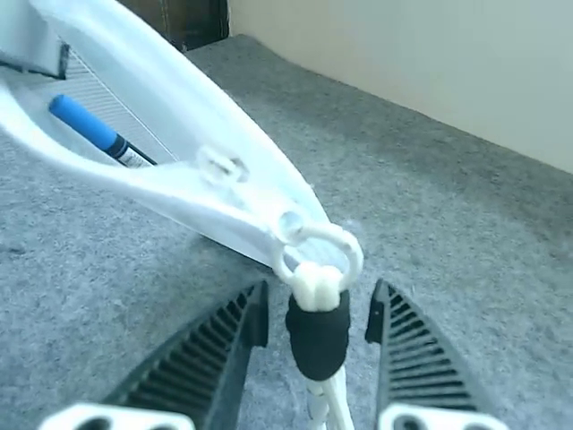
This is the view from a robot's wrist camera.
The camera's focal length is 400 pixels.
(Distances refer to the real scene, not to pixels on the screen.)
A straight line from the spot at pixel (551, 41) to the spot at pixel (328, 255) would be 37.2 cm long.
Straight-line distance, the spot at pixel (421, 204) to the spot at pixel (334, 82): 26.7 cm.
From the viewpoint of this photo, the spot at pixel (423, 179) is 38.0 cm away.
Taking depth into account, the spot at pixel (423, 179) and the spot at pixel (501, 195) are 6.9 cm apart.
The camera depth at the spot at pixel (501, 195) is 36.2 cm.
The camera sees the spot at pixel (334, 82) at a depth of 54.8 cm.
